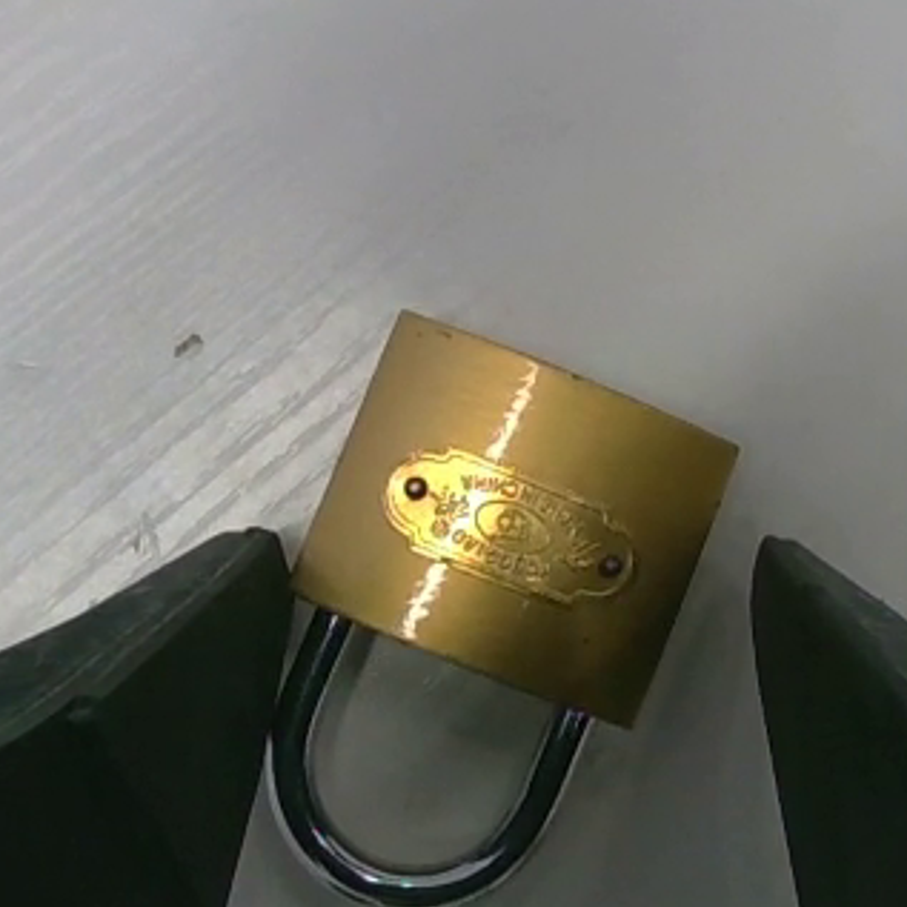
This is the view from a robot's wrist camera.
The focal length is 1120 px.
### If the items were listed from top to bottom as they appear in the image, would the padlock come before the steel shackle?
Yes

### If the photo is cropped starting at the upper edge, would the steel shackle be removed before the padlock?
No

